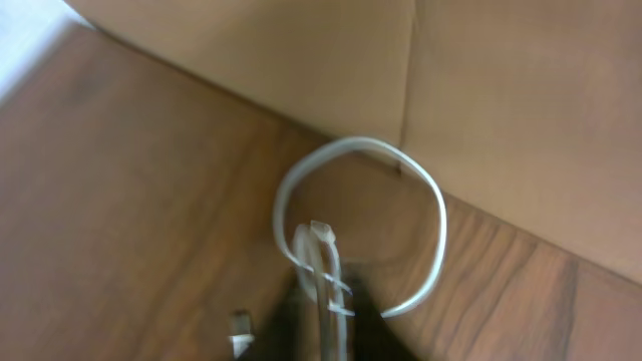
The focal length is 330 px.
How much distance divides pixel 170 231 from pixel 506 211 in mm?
248

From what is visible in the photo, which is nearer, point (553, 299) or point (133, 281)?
point (553, 299)

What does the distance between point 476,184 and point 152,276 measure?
244 millimetres

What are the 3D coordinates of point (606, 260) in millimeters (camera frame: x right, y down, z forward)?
(176, 49, 196)

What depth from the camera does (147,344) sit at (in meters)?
0.235

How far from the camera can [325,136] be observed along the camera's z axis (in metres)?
0.266

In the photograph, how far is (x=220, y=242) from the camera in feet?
0.826

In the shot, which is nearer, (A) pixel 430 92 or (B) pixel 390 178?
(A) pixel 430 92

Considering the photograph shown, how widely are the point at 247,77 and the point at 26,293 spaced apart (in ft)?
0.833

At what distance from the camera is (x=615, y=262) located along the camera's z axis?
0.630ft

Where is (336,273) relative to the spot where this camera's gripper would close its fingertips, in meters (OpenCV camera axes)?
(0.013, 0.031, 0.133)

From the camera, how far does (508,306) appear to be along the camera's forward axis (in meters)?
0.205

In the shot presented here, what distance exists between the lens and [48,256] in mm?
274

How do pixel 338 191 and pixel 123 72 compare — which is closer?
pixel 338 191

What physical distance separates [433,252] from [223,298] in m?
0.154

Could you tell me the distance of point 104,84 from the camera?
0.330 meters

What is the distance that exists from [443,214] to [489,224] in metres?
0.030

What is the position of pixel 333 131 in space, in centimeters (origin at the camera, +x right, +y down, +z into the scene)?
(1.2, -3.7, 25.8)

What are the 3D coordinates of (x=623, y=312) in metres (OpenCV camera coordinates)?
(0.183, 0.080, 0.194)

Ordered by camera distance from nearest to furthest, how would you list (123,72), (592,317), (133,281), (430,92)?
(430,92)
(592,317)
(133,281)
(123,72)

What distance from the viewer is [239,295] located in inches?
9.28

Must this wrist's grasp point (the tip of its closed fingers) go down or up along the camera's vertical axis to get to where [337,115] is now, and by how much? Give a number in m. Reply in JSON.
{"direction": "up", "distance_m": 0.080}

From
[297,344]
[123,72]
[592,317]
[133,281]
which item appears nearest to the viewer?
[297,344]

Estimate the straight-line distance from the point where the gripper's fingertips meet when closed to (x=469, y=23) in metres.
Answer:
0.105

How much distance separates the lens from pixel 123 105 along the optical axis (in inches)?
12.45

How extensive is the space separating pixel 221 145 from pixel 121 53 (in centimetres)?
17.3

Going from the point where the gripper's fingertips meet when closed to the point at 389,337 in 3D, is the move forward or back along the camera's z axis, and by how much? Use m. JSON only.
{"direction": "back", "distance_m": 0.037}
